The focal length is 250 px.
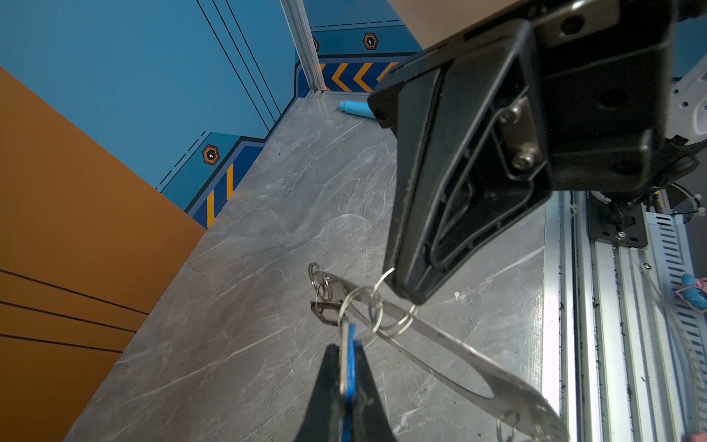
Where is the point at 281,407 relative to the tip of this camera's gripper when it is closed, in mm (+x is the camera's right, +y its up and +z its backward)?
(-98, -231, -298)

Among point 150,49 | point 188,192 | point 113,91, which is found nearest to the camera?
point 113,91

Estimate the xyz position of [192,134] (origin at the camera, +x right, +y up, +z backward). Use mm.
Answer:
(-335, 168, -546)

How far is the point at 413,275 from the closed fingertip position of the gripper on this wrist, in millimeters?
42

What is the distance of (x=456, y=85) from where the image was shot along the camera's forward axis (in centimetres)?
8.7

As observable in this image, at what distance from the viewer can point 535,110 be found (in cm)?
8.7

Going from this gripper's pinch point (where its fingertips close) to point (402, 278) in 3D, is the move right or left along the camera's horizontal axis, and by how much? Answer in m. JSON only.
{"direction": "right", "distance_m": 0.020}

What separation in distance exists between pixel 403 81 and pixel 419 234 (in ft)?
0.228

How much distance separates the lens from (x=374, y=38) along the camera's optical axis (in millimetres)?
709

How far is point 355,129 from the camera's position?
694 mm

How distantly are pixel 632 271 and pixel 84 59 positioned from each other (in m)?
0.897

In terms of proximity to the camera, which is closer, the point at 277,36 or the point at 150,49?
the point at 150,49

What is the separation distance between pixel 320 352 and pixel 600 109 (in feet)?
1.436

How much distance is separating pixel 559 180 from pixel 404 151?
0.220 ft

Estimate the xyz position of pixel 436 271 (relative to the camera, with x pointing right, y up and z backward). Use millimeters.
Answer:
(33, -18, -87)

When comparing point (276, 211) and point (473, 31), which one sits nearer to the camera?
point (473, 31)

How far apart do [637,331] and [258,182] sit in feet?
2.487

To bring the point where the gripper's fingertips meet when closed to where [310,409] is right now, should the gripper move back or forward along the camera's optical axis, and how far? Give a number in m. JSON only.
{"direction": "back", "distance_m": 0.029}

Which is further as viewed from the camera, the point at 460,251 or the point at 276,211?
the point at 276,211

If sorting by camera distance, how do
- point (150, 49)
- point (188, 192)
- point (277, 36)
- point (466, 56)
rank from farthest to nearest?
point (277, 36) → point (188, 192) → point (150, 49) → point (466, 56)

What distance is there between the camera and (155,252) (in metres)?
0.523

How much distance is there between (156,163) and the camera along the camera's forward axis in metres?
0.495

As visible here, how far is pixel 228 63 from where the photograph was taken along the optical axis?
0.593m

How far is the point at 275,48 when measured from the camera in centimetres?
71.4

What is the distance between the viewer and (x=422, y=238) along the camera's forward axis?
81 millimetres

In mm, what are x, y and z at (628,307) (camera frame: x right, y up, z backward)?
(416, -124, -363)

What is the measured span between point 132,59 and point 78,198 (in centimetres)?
23.7
